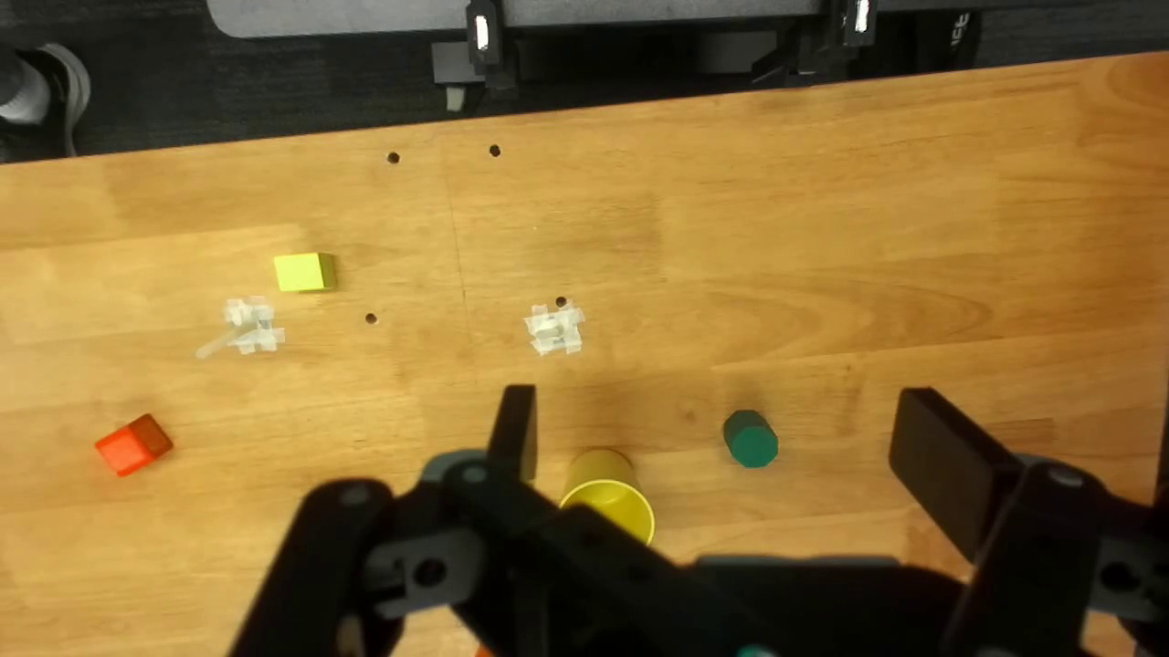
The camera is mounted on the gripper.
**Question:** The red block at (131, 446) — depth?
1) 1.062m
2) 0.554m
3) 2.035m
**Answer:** 2

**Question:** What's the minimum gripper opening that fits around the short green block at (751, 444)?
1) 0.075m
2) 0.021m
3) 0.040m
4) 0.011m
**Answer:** 3

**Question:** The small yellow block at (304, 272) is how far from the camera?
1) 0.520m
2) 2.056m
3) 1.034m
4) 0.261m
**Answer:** 1

